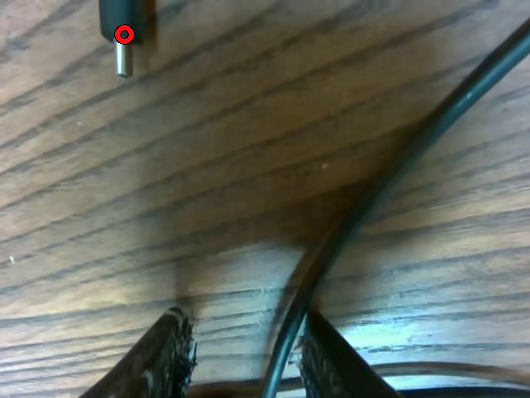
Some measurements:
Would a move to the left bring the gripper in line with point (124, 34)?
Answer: yes
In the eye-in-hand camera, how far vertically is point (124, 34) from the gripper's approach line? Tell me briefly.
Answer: 2.8 inches up.
